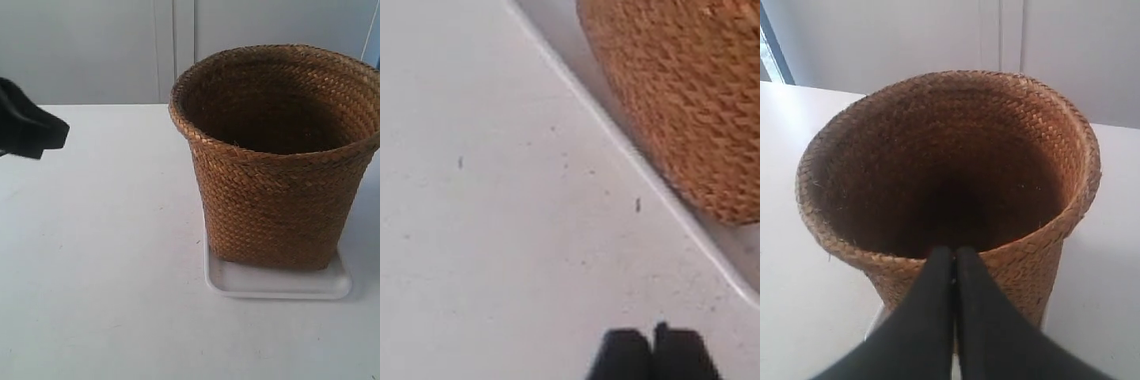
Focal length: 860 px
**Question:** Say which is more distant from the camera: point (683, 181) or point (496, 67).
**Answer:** point (496, 67)

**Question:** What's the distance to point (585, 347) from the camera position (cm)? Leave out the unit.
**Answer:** 40.9

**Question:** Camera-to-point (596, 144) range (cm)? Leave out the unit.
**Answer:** 46.6

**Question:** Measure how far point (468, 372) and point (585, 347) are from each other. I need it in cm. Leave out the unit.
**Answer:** 5.5

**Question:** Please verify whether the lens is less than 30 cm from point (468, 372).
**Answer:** No.

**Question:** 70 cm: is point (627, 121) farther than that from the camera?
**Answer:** No.

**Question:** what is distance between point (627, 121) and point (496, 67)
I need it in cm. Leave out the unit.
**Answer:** 8.4

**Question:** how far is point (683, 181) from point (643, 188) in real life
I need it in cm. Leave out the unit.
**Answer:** 3.7

